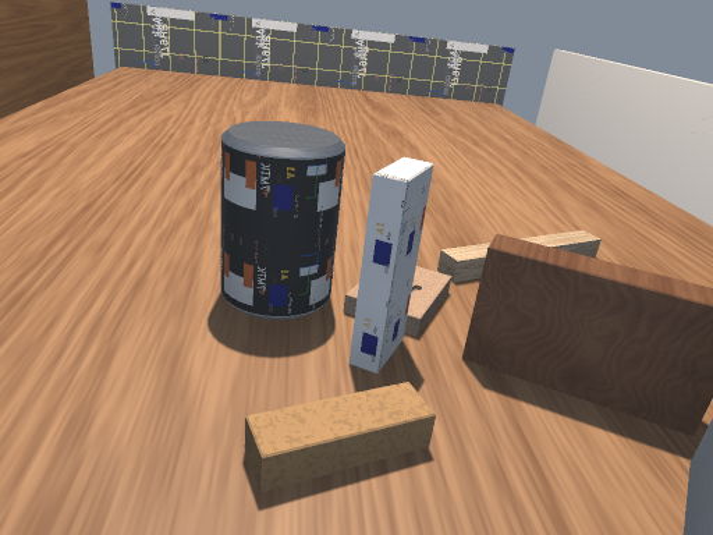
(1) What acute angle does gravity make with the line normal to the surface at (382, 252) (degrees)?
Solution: 90 deg.
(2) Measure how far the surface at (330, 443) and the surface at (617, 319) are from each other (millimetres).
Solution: 162 millimeters.
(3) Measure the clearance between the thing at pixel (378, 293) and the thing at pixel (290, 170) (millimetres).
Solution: 40 millimeters.
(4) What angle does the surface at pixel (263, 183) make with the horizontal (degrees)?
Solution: 90 deg.
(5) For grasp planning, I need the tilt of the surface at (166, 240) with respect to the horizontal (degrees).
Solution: 0 deg.
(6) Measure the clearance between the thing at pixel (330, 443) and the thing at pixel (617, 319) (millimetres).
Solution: 66 millimeters.
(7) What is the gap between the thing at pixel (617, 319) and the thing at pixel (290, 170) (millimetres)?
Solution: 95 millimeters.
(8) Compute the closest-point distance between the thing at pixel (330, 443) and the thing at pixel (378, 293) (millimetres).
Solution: 32 millimeters.
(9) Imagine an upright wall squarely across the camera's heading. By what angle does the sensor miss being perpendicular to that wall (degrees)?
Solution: 64 deg.
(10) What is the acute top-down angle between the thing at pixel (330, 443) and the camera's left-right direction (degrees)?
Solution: 25 deg.
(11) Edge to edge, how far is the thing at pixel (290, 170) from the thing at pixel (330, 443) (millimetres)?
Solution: 96 millimeters.
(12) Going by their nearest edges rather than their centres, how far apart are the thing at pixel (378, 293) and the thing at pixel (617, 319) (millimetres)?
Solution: 38 millimeters.
